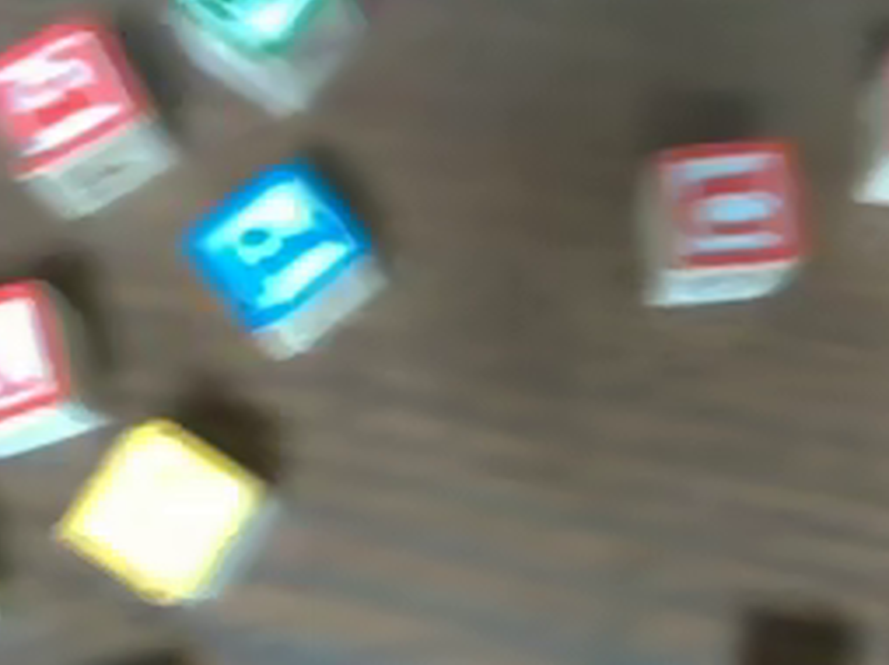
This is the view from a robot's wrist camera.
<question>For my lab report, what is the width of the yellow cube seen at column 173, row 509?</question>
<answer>Something like 3.5 cm.</answer>
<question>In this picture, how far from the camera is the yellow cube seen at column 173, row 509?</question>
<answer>I'd say 24.9 cm.</answer>
